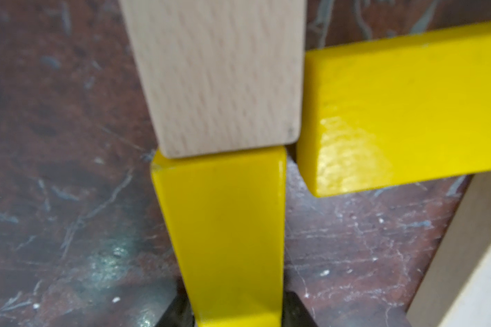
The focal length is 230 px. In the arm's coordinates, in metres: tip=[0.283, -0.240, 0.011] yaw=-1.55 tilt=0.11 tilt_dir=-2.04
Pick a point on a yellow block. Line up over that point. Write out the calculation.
Yellow block: at (448, 102)
Going straight down, the gripper lands at: (236, 304)
Gap right in the picture: about 0.042 m
Gap up in the picture: about 0.080 m
Picture right, in the arm's axes = (cos(yaw), sin(yaw)) = (cos(-1.55), sin(-1.55)) = (0.021, -1.000)
Picture up, in the arm's axes = (-sin(yaw), cos(yaw)) = (1.000, 0.021)
Move = gap right * picture right + gap up * picture up = 0.042 * (0.021, -1.000) + 0.080 * (1.000, 0.021) = (0.081, -0.040) m
New position = tip + move = (0.283, -0.240) + (0.081, -0.040) = (0.364, -0.280) m
Distance to move = sqrt(0.081^2 + (-0.040)^2) = 0.090 m
Lined up before the move (within 0.02 m)? 0.090 >= 0.02, so no
